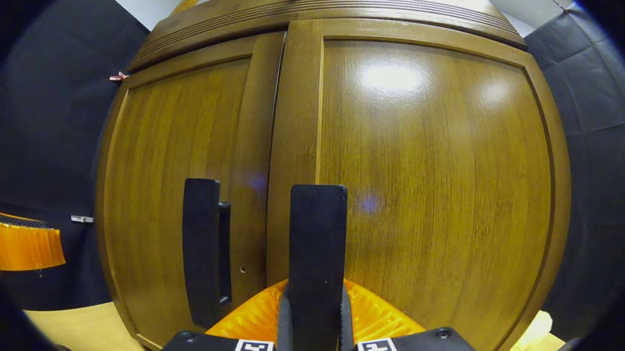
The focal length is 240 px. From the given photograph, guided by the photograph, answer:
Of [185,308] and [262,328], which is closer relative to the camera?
[262,328]

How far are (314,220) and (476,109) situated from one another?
15.5cm

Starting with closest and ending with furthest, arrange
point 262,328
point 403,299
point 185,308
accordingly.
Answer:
point 262,328, point 403,299, point 185,308

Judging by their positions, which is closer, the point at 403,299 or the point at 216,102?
the point at 403,299

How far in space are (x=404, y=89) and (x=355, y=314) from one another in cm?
16.8

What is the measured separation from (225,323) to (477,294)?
0.17m

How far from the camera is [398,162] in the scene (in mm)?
148

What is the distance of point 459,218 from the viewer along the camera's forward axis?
0.440 feet

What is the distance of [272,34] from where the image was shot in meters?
0.19

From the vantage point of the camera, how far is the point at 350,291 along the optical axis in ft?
0.36

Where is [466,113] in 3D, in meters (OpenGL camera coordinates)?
(0.117, 0.054, -0.140)

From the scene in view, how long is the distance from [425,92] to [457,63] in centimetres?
5.5

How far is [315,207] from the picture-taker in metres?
0.11

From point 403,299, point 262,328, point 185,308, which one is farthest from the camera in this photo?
point 185,308

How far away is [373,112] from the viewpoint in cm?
15.5

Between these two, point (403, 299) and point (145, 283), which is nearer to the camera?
point (403, 299)

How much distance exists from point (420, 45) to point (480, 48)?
0.226 ft

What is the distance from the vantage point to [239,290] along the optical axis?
0.520 feet

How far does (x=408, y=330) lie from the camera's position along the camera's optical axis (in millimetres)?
67

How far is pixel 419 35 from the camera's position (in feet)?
0.50

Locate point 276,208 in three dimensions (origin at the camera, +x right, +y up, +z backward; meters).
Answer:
(-0.025, -0.026, -0.157)

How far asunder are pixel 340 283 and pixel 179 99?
0.786ft

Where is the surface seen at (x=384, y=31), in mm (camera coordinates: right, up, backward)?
(64, 147, -160)
